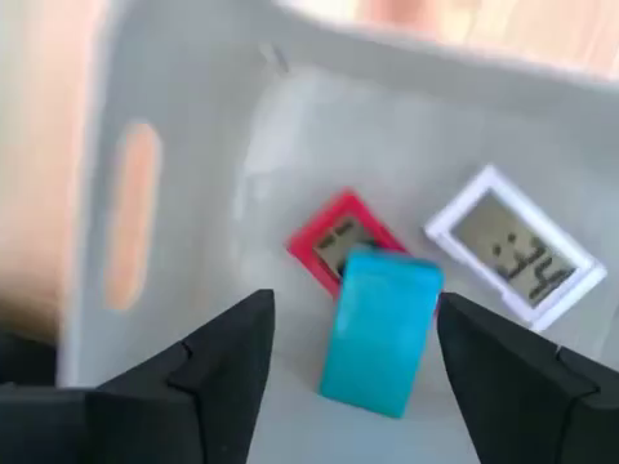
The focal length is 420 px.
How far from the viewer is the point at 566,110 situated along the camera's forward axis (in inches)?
6.45

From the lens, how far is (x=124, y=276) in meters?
0.20

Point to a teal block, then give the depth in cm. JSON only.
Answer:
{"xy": [379, 331], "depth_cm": 15.3}

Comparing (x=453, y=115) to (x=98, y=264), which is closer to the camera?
(x=98, y=264)

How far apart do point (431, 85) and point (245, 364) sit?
0.446 ft

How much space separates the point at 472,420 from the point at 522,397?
2.1 centimetres

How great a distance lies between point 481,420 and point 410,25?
0.15 meters

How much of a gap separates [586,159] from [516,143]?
0.03 meters

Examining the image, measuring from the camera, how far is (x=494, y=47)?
0.16 meters

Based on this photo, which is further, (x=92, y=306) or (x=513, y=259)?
(x=513, y=259)

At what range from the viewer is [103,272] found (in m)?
0.12

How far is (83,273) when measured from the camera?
109 mm

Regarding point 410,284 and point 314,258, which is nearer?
point 410,284

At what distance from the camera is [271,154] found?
0.586 feet

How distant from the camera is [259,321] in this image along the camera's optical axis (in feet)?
0.29

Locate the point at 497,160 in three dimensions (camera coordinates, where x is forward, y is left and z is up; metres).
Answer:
(0.170, -0.077, 0.029)

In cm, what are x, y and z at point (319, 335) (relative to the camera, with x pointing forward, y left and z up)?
(18.8, -0.4, -4.7)

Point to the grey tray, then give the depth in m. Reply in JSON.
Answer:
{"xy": [178, 154], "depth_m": 0.182}

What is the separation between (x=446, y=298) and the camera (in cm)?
10.0
